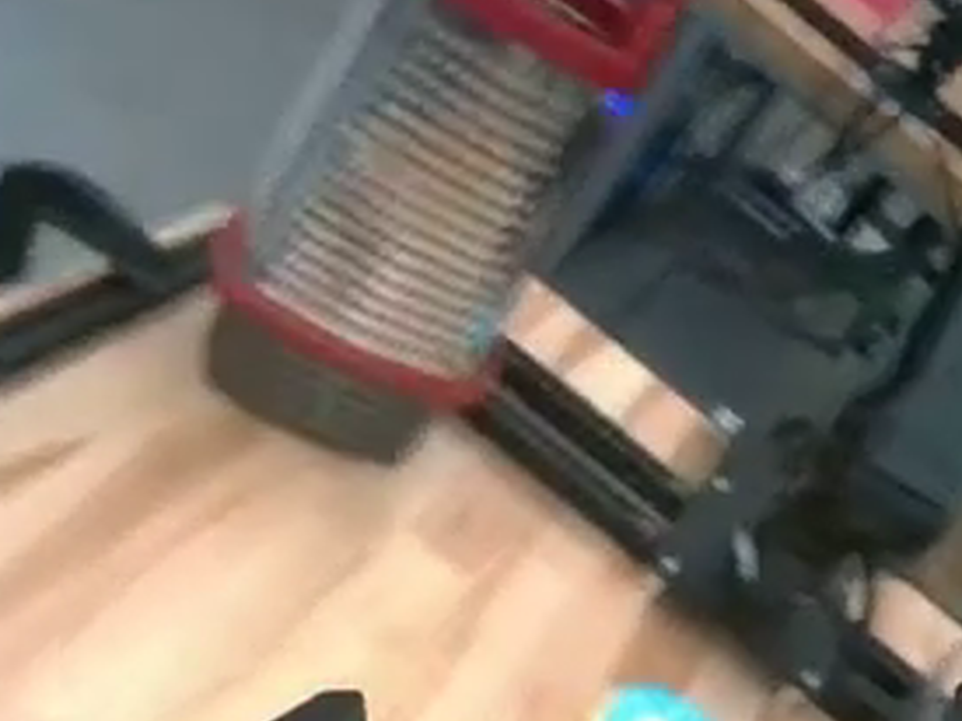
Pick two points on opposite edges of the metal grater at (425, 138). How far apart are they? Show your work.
Real size ≈ 12.0 cm
Endpoints: (316, 79), (553, 207)
Apparent size = √((553 − 316)² + (207 − 79)²) = 269 px
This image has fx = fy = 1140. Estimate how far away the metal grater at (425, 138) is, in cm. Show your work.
Depth = focal length × real size ÷ apparent size = 1140 × 12.0 ÷ 269 = 50.9 cm
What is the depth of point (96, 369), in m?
0.564
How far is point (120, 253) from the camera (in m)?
0.583
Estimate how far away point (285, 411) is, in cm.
59.6
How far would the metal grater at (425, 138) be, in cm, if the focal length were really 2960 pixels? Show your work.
Depth = focal length × real size ÷ apparent size = 2960 × 12.0 ÷ 269 = 132.0 cm
